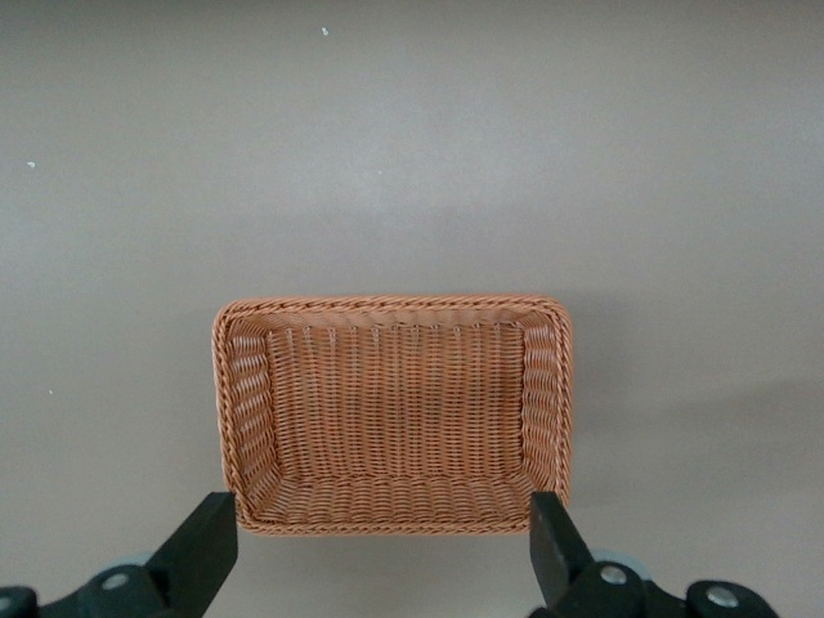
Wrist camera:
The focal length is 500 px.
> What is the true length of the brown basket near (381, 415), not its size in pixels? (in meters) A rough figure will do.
It measures roughly 0.34m.
